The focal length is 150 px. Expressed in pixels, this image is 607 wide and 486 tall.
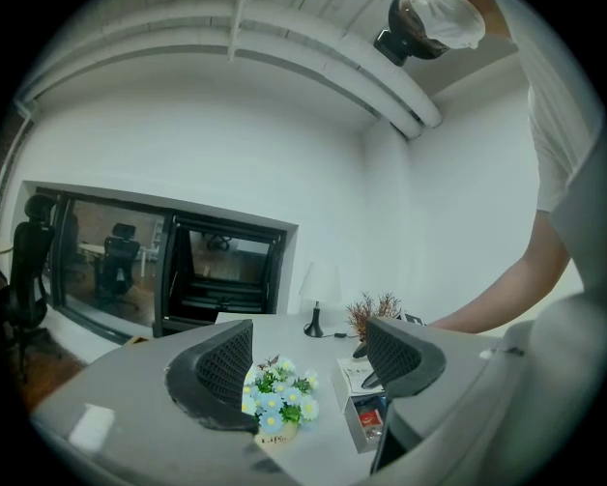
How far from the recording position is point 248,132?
35.20 inches

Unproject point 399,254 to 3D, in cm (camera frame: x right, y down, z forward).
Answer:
(63.7, 7.7, 86.4)

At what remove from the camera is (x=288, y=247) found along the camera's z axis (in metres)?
1.078

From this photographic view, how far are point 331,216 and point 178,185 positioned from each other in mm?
1071

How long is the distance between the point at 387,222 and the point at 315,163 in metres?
0.718

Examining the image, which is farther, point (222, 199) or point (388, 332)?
point (222, 199)

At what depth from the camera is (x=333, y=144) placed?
1166 mm

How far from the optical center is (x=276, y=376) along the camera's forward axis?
0.616ft

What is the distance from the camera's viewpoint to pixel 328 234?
1.064 meters

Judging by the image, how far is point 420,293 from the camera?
2.763ft

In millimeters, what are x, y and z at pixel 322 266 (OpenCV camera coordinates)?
(87, 107, 663)

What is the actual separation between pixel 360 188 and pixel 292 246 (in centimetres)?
80.7

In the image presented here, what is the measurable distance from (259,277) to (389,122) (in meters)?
1.845

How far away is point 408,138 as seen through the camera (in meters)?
1.006

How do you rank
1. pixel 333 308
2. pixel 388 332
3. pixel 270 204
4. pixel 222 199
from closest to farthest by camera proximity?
pixel 388 332
pixel 222 199
pixel 270 204
pixel 333 308

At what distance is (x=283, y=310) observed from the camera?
3.157 feet

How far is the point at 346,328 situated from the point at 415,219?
913 mm

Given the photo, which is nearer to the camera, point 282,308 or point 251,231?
point 282,308

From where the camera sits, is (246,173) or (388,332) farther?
(246,173)

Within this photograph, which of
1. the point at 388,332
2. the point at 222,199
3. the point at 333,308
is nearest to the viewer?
the point at 388,332

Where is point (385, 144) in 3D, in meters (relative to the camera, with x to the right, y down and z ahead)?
(0.722, -0.878, 1.049)

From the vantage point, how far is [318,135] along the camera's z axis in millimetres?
1116

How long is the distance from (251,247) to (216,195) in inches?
20.85
